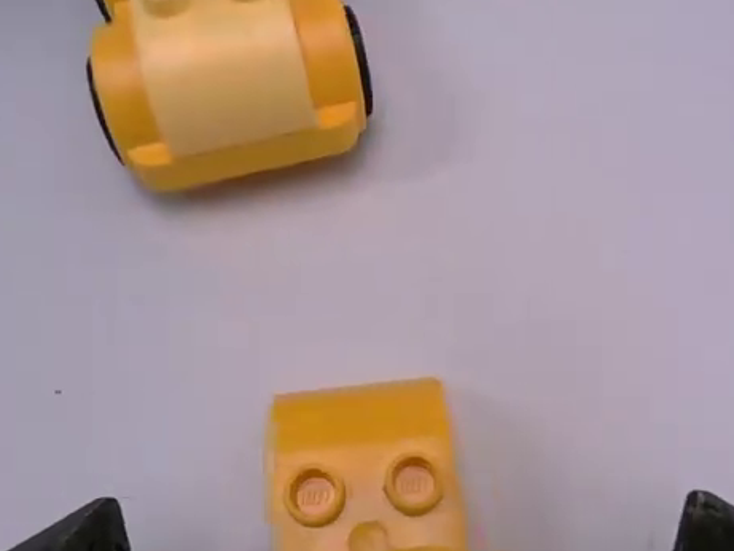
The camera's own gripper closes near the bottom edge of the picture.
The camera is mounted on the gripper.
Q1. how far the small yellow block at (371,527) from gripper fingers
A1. 0.5 centimetres

